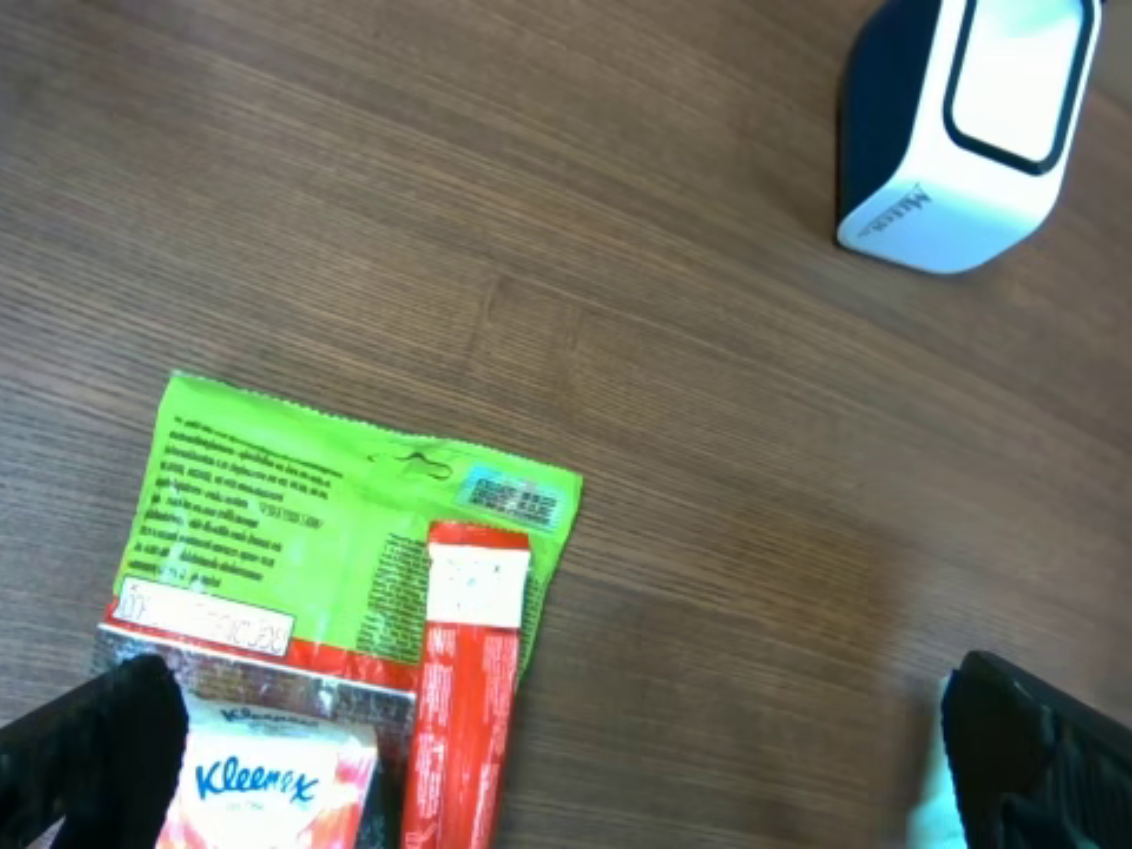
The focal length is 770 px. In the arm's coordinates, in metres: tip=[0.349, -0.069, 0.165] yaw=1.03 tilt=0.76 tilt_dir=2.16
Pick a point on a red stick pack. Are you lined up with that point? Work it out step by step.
Red stick pack: pixel (479, 555)
Spot straight below the gripper: (373, 634)
Offset right in the picture ≈ 0.032 m
Offset up in the picture ≈ 0.025 m
Picture right, in the arm's axes = (cos(yaw), sin(yaw)) = (cos(1.03), sin(1.03)) = (0.515, 0.857)
Picture up, in the arm's axes = (-sin(yaw), cos(yaw)) = (-0.857, 0.515)
Move = offset right × picture right + offset up × picture up = 0.032 × (0.515, 0.857) + 0.025 × (-0.857, 0.515) = (-0.005, 0.040) m
New position = tip + move = (0.349, -0.069) + (-0.005, 0.040) = (0.344, -0.029) m
Length of the move = √((-0.005)² + 0.040²) = 0.040 m
Lined up (within 0.02 m)? 0.040 ≥ 0.02, so no
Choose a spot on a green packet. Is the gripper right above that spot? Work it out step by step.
Green packet: pixel (274, 564)
Spot straight below the gripper: (373, 634)
Offset right in the picture ≈ -0.030 m
Offset up in the picture ≈ 0.021 m
Picture right, in the arm's axes = (cos(yaw), sin(yaw)) = (cos(1.03), sin(1.03)) = (0.515, 0.857)
Picture up, in the arm's axes = (-sin(yaw), cos(yaw)) = (-0.857, 0.515)
Move = offset right × picture right + offset up × picture up = -0.030 × (0.515, 0.857) + 0.021 × (-0.857, 0.515) = (-0.033, -0.015) m
New position = tip + move = (0.349, -0.069) + (-0.033, -0.015) = (0.316, -0.084) m
Length of the move = √((-0.033)² + (-0.015)²) = 0.036 m
Lined up (within 0.02 m)? 0.036 ≥ 0.02, so no
